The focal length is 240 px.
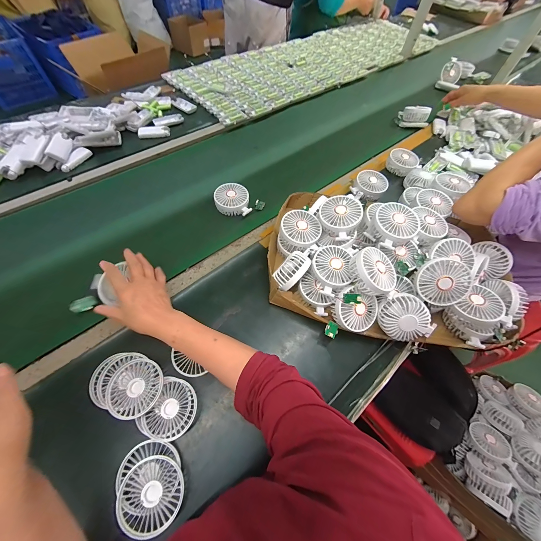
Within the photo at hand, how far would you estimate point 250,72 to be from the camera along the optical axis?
967 mm

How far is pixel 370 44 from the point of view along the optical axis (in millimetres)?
1148

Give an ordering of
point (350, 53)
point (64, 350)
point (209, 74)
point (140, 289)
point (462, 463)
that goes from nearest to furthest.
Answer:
point (140, 289)
point (64, 350)
point (462, 463)
point (209, 74)
point (350, 53)

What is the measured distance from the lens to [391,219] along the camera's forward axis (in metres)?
0.477

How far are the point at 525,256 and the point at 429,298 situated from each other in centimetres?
36.0

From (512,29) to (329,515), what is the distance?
2490mm

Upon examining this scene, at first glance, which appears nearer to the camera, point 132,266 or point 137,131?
point 132,266

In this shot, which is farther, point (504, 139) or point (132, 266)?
point (504, 139)

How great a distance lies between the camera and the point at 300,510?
18.4 cm

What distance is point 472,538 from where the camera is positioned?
0.764m

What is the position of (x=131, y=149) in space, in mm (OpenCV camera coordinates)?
(-419, -364, 726)

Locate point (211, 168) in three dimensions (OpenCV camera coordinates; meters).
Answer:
(-0.174, -0.299, 0.704)

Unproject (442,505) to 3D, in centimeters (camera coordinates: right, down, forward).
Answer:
(58.5, 79.8, 81.7)

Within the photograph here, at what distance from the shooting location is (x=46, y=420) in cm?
38.9

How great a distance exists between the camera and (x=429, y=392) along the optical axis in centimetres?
64.7

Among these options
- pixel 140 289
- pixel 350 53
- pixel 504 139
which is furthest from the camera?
pixel 350 53

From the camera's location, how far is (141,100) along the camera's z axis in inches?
31.92

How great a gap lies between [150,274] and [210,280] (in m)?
0.118

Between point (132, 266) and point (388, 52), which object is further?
point (388, 52)

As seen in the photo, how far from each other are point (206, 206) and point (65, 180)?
0.380 m

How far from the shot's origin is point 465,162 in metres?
0.724

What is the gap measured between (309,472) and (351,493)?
4.1 centimetres

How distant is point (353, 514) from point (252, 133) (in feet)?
2.921
